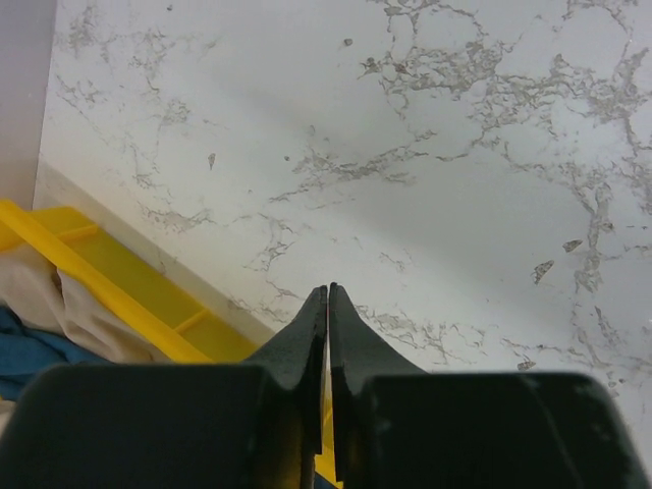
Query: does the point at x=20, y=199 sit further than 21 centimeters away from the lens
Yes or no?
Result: Yes.
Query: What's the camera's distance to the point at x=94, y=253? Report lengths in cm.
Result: 31.6 centimeters.
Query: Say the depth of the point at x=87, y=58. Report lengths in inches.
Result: 12.1 inches.
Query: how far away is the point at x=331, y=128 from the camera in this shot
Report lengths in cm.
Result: 24.9 centimeters.
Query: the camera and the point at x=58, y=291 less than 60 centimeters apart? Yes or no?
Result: Yes.
